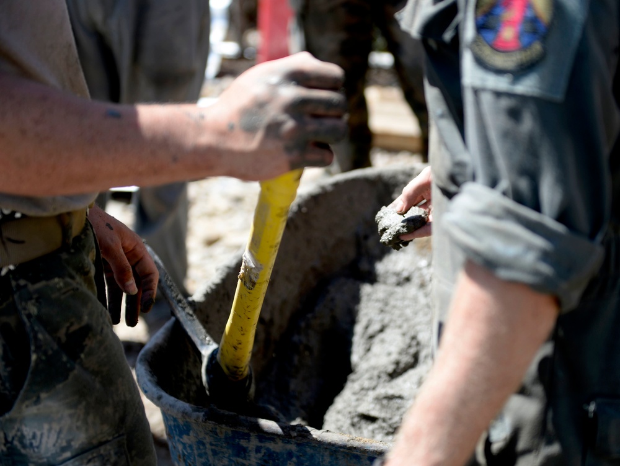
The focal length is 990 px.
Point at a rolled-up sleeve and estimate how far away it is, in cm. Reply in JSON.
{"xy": [521, 243], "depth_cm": 106.6}
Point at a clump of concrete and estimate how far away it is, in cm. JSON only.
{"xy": [398, 224], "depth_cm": 153.0}
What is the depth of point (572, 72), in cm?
105.3
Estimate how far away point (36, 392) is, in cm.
129.1
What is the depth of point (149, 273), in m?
1.595
